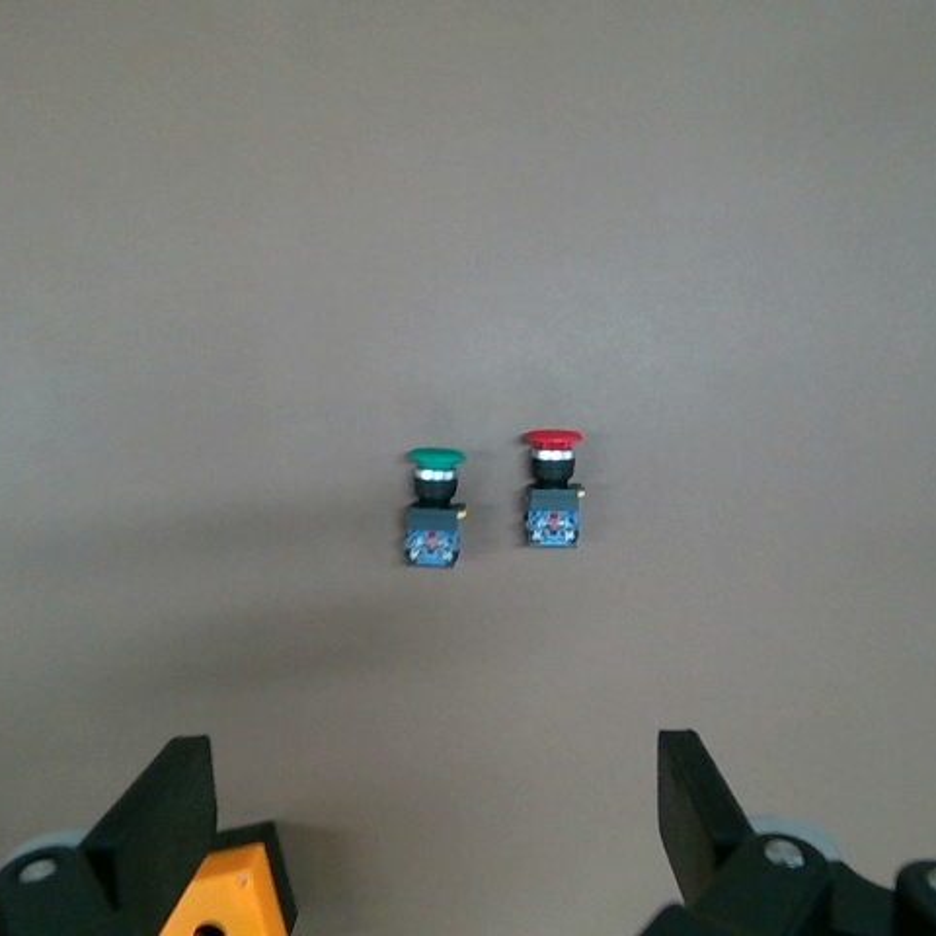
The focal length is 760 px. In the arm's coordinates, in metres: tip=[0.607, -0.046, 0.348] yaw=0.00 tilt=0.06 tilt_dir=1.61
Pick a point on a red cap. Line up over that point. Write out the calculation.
Red cap: pixel (552, 439)
Where the gripper would land: (467, 526)
Error right in the picture: about 0.057 m
Error up in the picture: about 0.060 m
Picture right, in the arm's axes = (cos(yaw), sin(yaw)) = (cos(0.00), sin(0.00)) = (1.000, 0.000)
Picture up, in the arm's axes = (-sin(yaw), cos(yaw)) = (0.000, 1.000)
Move = error right * picture right + error up * picture up = 0.057 * (1.000, 0.000) + 0.060 * (0.000, 1.000) = (0.057, 0.060) m
Goal = tip + move = (0.607, -0.046) + (0.057, 0.060) = (0.664, 0.014) m
Length of the move = sqrt(0.057^2 + 0.060^2) = 0.083 m
Already lined up (within 0.02 m)? 0.083 >= 0.02, so no
